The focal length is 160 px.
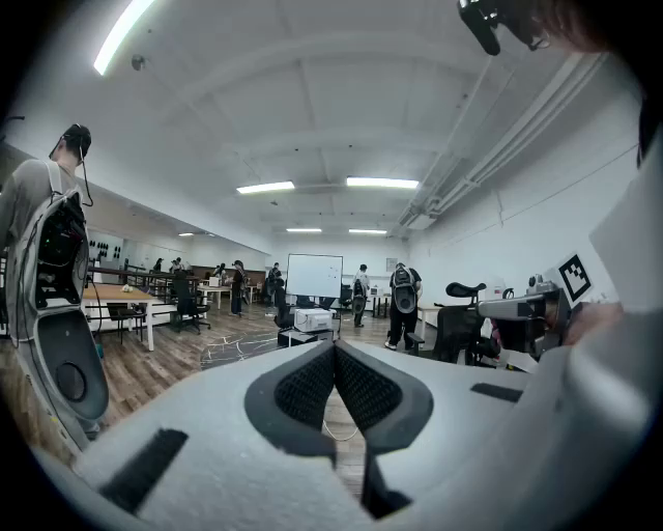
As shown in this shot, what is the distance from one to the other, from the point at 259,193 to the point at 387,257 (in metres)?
4.84

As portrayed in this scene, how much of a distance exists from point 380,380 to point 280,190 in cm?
454.9

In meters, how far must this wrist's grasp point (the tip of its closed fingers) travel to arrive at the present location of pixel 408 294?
2.68

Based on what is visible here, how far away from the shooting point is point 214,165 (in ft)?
9.22

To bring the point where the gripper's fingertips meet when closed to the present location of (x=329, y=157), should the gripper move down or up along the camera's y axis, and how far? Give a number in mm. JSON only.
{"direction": "up", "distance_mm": 2255}

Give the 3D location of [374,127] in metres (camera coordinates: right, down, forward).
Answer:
(0.733, -2.315, 2.087)

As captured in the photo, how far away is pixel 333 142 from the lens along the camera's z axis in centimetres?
249.7

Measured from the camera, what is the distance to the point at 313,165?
3110mm

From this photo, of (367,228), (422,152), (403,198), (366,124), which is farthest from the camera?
(367,228)

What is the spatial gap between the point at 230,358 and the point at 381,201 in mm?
4495

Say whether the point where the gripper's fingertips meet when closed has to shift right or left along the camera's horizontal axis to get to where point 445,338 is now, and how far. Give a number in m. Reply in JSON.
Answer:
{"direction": "right", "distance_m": 0.881}

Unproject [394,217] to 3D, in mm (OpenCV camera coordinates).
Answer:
(2073, -1532, 4816)

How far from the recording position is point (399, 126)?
1.97m

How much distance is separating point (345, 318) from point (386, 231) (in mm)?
3226

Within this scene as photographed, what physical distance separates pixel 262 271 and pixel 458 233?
6.26 meters

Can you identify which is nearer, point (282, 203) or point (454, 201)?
point (454, 201)

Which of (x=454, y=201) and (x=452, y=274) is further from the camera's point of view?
(x=452, y=274)

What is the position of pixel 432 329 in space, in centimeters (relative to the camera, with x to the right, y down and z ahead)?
(268.1, 173.7, 352.7)

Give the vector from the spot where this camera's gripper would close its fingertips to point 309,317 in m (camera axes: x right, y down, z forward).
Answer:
(-0.285, 0.632, 1.789)

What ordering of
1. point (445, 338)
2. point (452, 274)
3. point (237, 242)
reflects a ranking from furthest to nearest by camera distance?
point (237, 242) > point (452, 274) > point (445, 338)

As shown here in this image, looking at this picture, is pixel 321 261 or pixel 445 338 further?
pixel 321 261

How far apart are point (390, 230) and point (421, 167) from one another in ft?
8.87

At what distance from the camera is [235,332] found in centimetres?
272.5

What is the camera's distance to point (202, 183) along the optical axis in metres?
2.82

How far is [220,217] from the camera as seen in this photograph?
356.3 cm

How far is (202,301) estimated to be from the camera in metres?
2.85

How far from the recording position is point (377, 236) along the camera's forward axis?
5735mm
